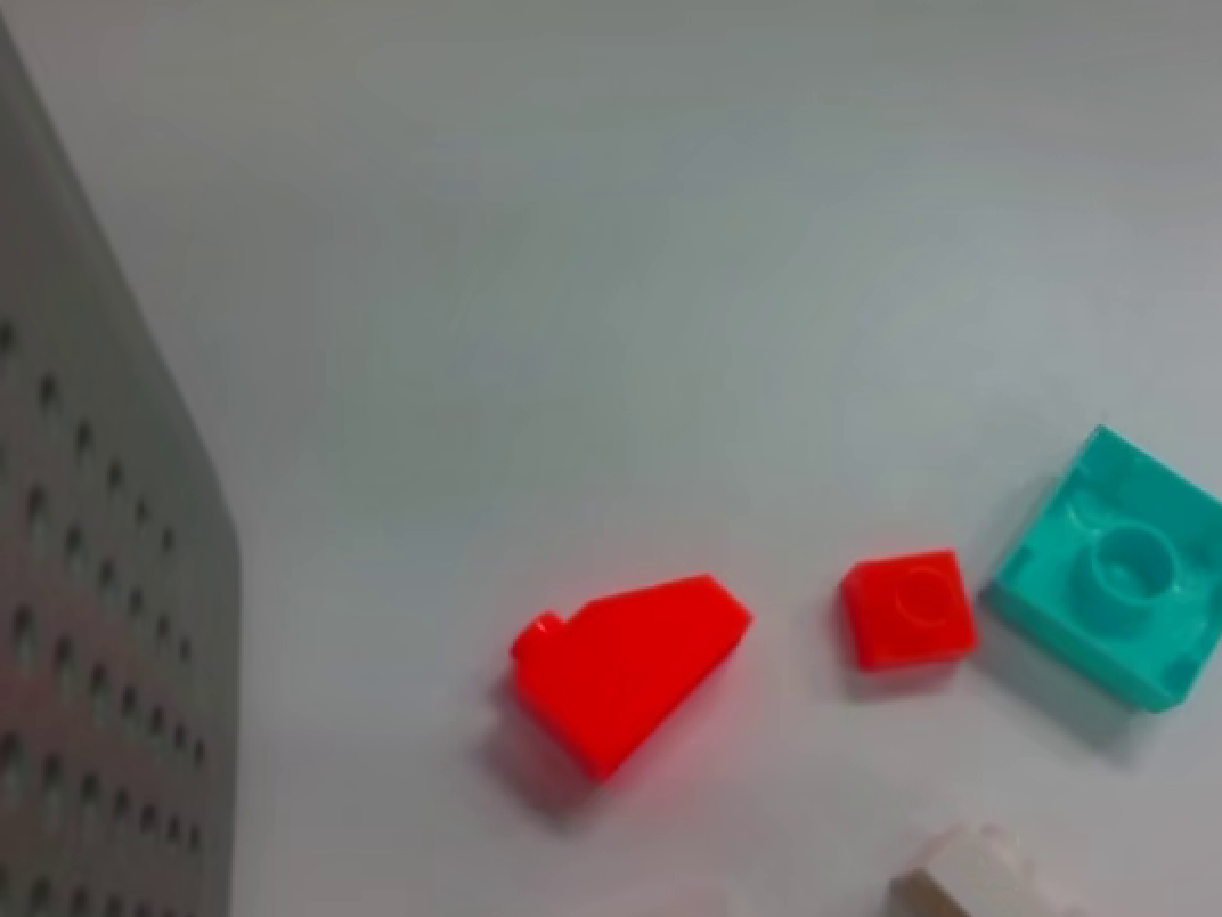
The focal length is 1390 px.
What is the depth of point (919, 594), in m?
0.213
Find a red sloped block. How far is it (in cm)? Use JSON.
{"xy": [630, 667], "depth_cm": 20.2}
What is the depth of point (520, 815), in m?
0.208
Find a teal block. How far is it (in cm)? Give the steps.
Position in the image: (1122, 569)
Edges: (1070, 666), (1188, 482)
Apparent size = √((1188 − 1070)² + (666 − 482)²) = 219 px
Physical size ≈ 3.5 cm
Depth = focal length × physical size / apparent size = 1390 × 3.5 / 219 = 22.2 cm
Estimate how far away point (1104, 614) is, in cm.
21.4
